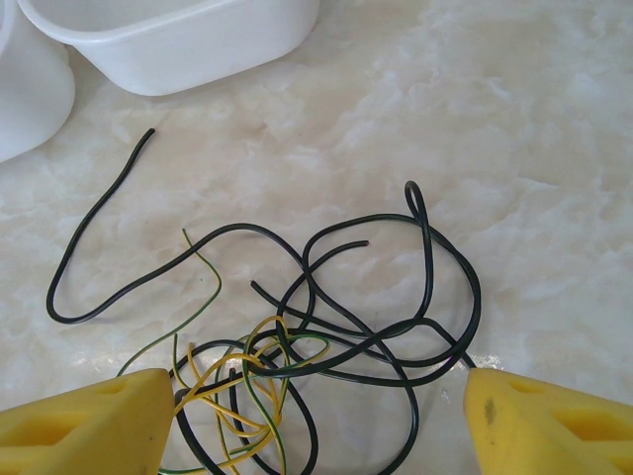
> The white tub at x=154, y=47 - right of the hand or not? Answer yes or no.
no
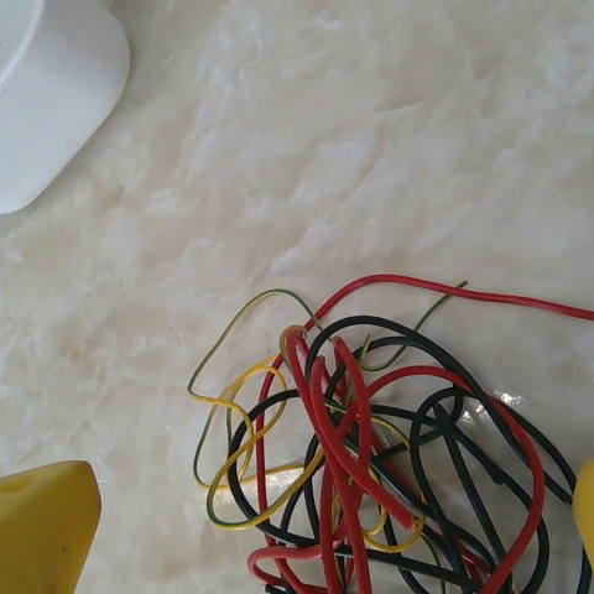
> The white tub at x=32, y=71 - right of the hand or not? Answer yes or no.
no
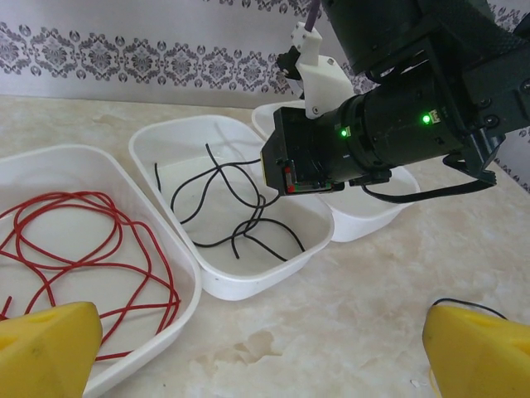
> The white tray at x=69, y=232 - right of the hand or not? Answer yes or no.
no
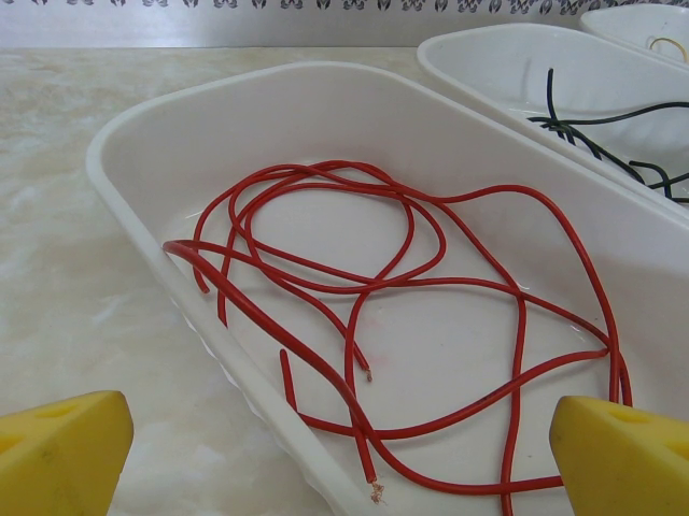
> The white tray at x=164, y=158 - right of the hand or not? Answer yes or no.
no
